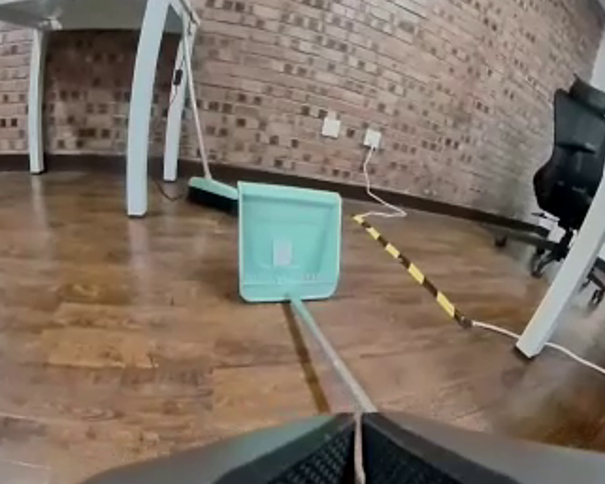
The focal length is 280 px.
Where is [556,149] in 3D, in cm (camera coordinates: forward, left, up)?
(109.4, -127.1, 51.6)

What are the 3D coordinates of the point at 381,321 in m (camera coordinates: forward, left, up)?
(0.590, -0.173, -0.174)

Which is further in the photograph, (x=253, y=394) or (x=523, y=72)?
(x=523, y=72)

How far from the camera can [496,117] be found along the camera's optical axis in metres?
1.596

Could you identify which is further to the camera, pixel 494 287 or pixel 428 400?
pixel 494 287

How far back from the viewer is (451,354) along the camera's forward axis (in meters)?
0.509

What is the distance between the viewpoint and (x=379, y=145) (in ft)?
5.069

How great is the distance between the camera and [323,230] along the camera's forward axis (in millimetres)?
668

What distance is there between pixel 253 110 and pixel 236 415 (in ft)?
4.382

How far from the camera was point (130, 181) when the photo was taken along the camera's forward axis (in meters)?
0.847

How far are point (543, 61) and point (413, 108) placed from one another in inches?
48.05

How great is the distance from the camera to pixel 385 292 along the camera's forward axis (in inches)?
28.05

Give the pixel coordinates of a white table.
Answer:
[65,4]

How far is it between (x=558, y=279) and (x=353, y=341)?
1.603 ft

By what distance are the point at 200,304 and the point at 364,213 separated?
41.15 inches

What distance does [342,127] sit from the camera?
1.462 meters

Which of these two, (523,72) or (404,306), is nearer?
(404,306)

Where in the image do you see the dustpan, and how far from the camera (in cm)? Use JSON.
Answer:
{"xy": [285, 243], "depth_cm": 64.6}

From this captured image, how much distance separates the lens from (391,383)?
16.63 inches
